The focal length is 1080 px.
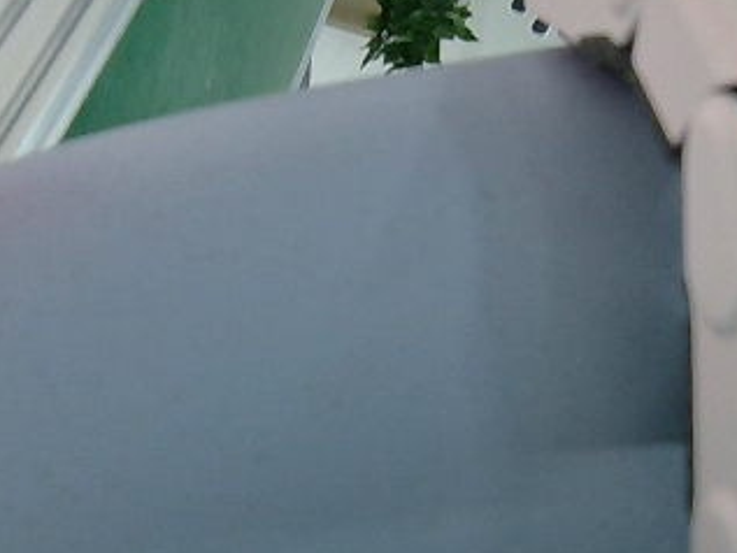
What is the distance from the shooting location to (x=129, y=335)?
0.11 m

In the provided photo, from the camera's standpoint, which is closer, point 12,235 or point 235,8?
point 12,235

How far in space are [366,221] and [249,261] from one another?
0.01 m

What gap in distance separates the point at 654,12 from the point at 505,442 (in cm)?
4.5

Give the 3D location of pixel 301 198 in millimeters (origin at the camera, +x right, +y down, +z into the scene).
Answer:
(-7, -8, 113)

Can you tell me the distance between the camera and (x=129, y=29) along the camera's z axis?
43.3 cm

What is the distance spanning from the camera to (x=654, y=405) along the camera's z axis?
0.346 feet

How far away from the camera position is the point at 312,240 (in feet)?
0.36

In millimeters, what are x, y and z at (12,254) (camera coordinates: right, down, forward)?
(-41, -2, 128)

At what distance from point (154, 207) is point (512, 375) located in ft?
0.14

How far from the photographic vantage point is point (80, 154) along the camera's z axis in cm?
15.7

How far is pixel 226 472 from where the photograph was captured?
0.14 meters

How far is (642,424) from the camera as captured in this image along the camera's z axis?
4.16 inches

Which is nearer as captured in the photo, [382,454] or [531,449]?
[531,449]

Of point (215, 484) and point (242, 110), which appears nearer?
point (215, 484)

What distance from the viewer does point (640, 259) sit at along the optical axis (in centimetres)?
10.6

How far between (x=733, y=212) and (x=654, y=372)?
2.1 cm
